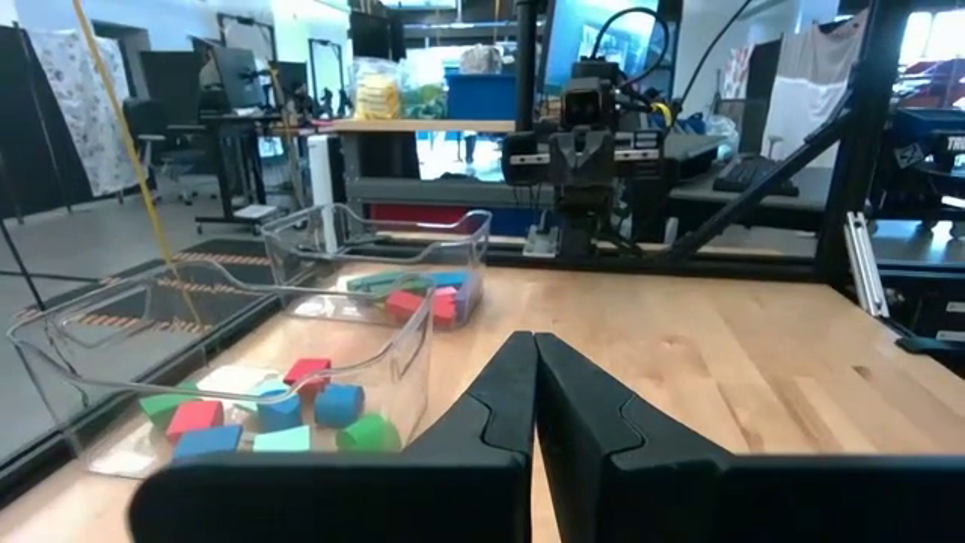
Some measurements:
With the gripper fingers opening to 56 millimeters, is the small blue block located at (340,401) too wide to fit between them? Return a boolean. False
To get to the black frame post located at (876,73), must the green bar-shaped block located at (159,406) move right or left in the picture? Right
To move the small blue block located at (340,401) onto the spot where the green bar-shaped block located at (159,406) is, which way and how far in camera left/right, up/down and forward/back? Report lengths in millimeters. Left: 148 millimeters, down: 17 millimeters and forward: 51 millimeters
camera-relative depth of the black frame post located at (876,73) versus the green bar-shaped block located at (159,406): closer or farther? Farther
